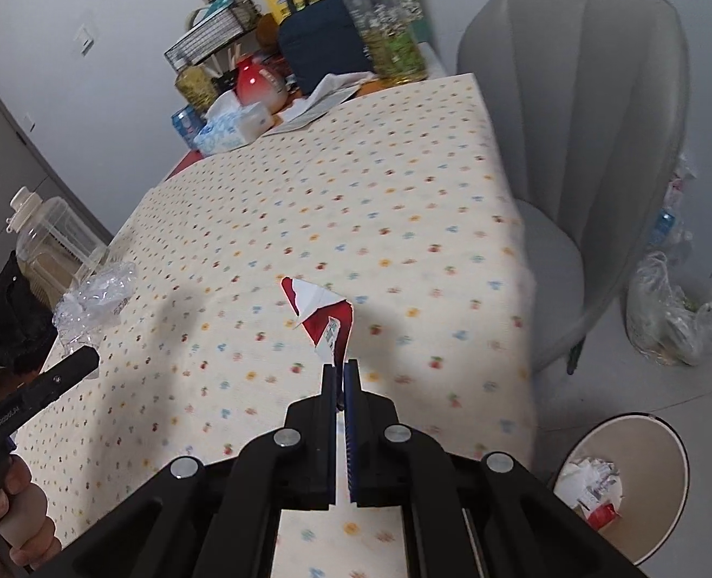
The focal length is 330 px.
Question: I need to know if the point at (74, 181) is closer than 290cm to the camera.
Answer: yep

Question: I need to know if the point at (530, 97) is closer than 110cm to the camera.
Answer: yep

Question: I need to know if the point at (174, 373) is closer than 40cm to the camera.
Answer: yep

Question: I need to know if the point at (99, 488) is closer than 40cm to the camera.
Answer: yep

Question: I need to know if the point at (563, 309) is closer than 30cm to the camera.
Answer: nope

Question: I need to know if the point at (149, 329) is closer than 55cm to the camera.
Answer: yep

